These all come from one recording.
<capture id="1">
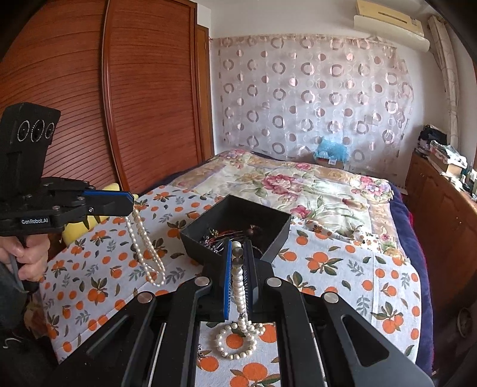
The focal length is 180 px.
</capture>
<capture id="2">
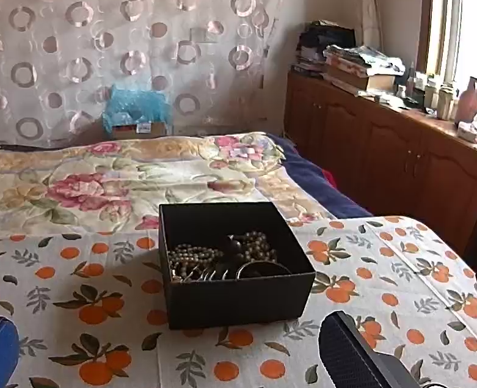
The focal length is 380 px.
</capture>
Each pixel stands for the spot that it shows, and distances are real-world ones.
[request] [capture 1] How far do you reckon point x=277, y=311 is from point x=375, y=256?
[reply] 0.300 metres.
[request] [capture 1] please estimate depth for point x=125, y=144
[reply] 0.833 metres.
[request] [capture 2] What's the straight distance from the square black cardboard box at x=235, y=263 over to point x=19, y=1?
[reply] 1.970 metres.
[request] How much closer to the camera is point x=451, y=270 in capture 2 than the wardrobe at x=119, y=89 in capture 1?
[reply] 0.235 metres.
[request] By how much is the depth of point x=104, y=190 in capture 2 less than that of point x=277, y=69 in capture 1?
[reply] 0.450 metres.
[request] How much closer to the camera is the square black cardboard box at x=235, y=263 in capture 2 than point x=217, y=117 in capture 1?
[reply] 1.845 metres.
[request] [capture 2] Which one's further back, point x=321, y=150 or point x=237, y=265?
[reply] Point x=321, y=150.
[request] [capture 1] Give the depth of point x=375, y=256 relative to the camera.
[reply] 0.250 metres.
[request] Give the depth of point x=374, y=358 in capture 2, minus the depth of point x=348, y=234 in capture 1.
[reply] -0.600 metres.
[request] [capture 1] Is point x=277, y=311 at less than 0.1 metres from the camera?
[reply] Yes.
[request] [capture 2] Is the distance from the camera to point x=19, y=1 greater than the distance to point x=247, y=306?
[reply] Yes.
